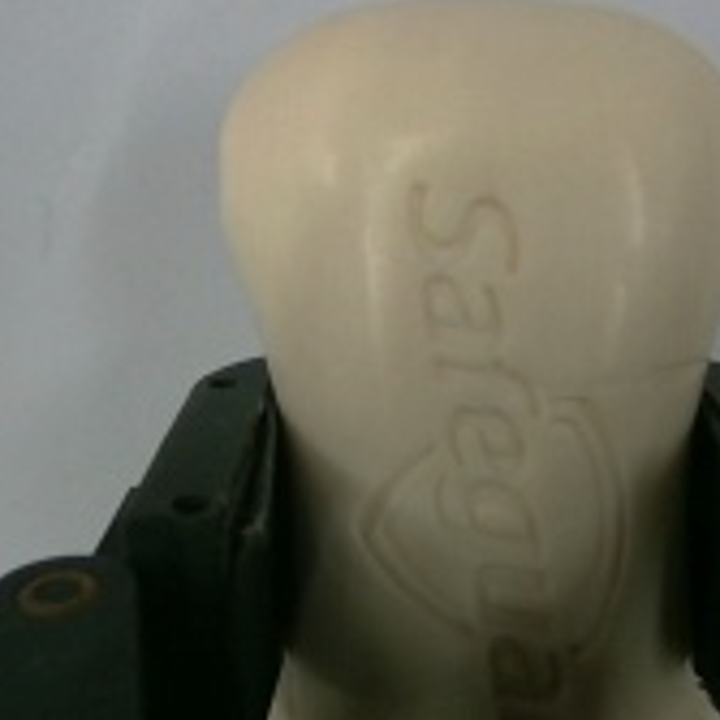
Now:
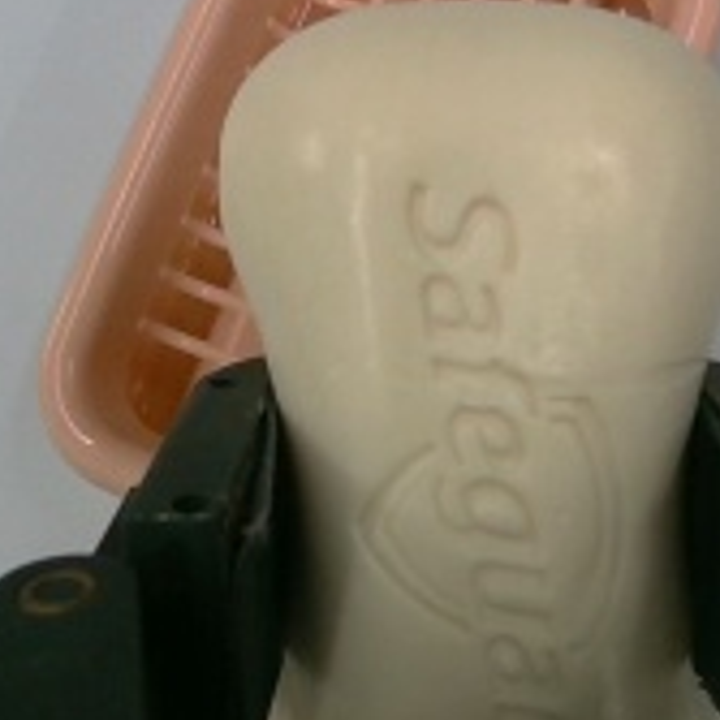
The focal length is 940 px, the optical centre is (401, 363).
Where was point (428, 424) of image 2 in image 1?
moved
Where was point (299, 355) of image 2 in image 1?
moved
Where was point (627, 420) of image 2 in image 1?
moved
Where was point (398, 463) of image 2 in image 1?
moved
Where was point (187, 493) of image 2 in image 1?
on the gripper
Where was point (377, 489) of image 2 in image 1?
moved
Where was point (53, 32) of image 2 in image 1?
out of view
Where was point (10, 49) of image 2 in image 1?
out of view
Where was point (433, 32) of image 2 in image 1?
moved
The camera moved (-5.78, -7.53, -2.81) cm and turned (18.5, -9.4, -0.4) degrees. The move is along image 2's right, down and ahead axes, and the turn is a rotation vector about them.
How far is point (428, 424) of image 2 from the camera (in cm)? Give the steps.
Match in image 1: it moved, so can't triangulate
Depth by eye: about 7.5 cm
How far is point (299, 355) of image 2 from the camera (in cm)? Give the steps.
Match in image 1: it moved, so can't triangulate
Depth by eye: about 7.9 cm
